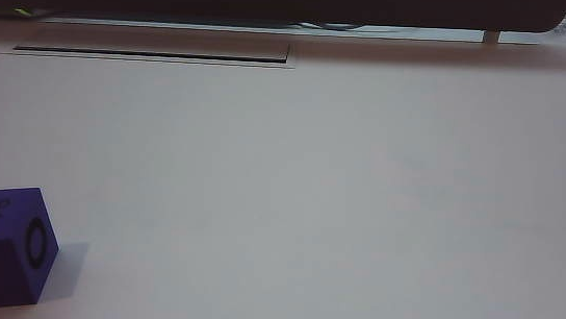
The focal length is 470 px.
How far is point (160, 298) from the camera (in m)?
0.282
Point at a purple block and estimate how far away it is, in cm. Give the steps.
Location: (7, 246)
Opposite edges: (15, 189), (15, 305)
Span in the image = 305 - 189 = 116 px
True span ~ 6.8 cm
Depth = focal length * true span / span in the image = 470 * 6.8 / 116 = 27.6 cm
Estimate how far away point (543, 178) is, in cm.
40.9
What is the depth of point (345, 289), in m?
0.293
